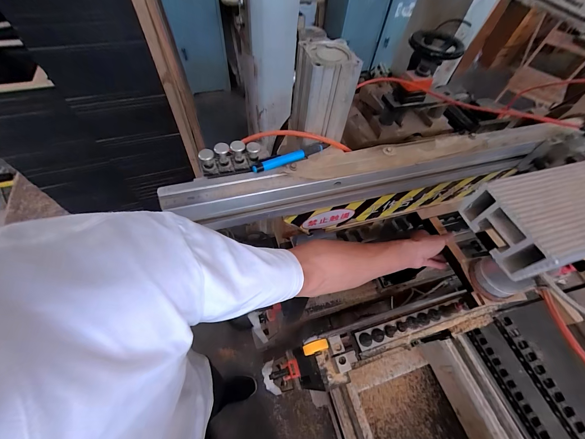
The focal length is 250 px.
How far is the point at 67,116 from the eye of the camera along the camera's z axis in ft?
1.806

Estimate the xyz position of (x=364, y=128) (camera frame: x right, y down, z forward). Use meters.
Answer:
(0.225, -0.285, 0.787)

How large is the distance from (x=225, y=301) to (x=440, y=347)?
1365 mm

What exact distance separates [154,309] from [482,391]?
4.830 feet

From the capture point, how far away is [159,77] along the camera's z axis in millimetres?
553

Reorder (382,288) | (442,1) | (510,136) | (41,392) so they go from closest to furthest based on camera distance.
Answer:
(41,392) < (510,136) < (442,1) < (382,288)

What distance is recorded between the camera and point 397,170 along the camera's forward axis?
412 millimetres

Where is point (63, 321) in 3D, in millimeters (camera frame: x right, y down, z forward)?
(-145, 65, 159)

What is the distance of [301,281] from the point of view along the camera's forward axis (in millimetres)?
347

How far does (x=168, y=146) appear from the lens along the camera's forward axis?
0.687 meters

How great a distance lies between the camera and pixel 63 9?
397mm

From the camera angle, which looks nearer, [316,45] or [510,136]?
[316,45]

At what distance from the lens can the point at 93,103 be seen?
0.538m

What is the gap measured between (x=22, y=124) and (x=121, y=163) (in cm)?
19.0

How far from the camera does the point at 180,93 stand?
1.929 ft

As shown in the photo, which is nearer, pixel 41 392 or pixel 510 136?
pixel 41 392

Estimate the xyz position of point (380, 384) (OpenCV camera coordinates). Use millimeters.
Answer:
(476, 895, 1361)

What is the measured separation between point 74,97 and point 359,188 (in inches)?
23.77

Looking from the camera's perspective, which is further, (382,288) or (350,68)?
(382,288)

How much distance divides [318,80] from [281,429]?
58.58 inches

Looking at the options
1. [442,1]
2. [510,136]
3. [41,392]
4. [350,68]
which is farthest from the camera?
[442,1]

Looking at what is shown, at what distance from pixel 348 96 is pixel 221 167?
196 millimetres

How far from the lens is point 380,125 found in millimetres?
756
